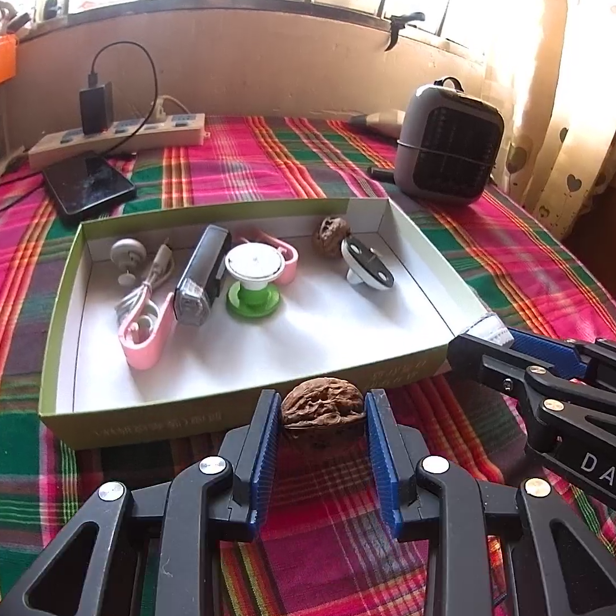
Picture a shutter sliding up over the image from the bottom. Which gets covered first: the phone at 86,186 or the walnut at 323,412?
The walnut.
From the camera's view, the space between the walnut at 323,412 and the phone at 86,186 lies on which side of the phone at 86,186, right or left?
Right.
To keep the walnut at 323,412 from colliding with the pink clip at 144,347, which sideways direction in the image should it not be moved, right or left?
Left.
